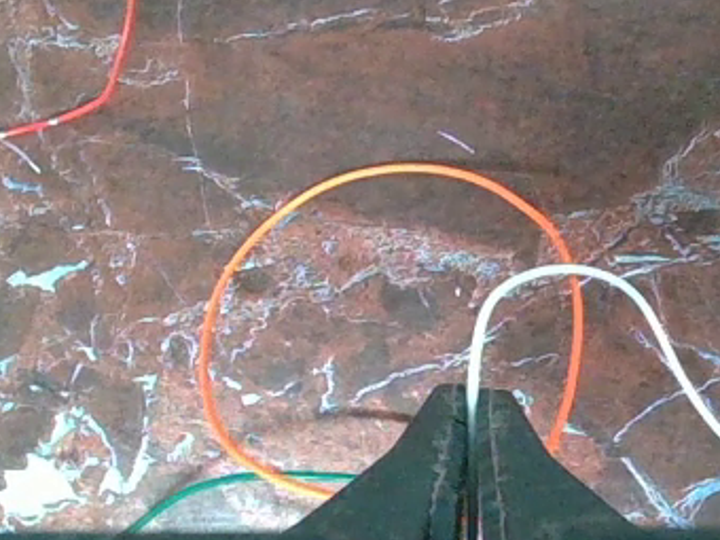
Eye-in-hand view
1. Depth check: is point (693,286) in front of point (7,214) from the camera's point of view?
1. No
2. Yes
2. Yes
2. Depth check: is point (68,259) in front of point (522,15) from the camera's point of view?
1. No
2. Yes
1. No
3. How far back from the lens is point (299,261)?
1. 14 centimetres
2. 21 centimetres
2. 21 centimetres
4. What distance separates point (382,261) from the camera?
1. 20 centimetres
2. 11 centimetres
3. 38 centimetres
1. 20 centimetres
